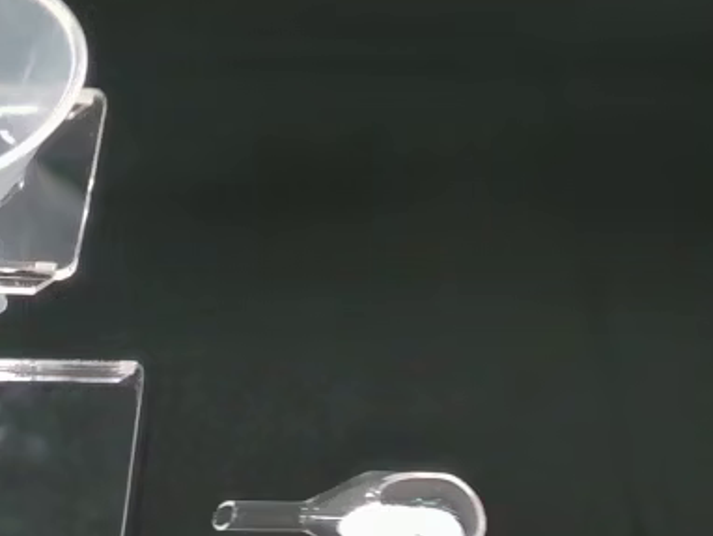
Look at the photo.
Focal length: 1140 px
Prompt: Is the spot at pixel column 529, row 523 further away from the camera than the black cloth at column 579, row 141? (Y/N)
Response: N

Prompt: What distance separates the spot at pixel column 176, row 342 from the camera? Report lengths in cm. Digits only.
Response: 51.2

Prompt: Tell me the distance from the camera to the spot at pixel column 331, row 439. Report lengths in cm. Digits only.
Response: 48.7

